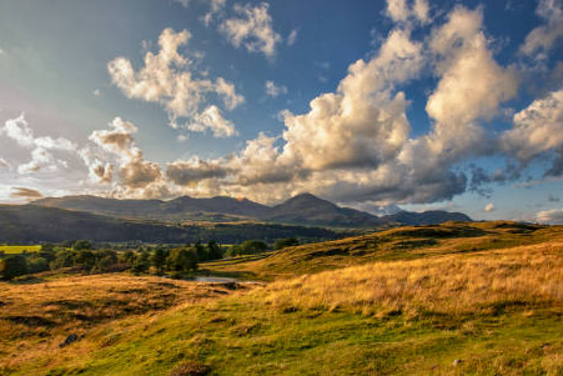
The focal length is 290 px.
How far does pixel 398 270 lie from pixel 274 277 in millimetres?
54958

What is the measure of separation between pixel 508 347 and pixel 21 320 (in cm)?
3729

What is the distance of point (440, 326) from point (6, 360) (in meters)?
25.3

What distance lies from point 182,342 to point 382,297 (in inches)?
390

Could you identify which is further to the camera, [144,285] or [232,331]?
[144,285]

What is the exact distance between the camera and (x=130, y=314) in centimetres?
2872

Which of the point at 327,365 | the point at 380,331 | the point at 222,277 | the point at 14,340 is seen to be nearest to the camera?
the point at 327,365

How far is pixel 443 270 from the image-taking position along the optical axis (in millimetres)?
19628

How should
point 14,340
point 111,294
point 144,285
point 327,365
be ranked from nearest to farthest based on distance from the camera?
point 327,365, point 14,340, point 111,294, point 144,285

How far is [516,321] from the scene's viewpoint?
455 inches

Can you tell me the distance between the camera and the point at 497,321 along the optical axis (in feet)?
38.4

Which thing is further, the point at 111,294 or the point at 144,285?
the point at 144,285

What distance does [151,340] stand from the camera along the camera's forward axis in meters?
13.8

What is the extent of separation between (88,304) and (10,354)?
12.2 meters

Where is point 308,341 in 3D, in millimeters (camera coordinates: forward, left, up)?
(11115, -1038, -6192)

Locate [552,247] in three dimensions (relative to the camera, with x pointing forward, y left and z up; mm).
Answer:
(40149, -35975, -8493)

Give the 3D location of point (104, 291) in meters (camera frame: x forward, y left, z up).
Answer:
(36.71, 23.96, -14.29)

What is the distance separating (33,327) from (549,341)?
3611 centimetres

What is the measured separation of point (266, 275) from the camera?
76.0 meters

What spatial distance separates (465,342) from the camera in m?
9.94

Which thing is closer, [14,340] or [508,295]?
[508,295]

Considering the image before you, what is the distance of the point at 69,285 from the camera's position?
147 ft

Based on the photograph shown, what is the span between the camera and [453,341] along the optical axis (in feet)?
33.1
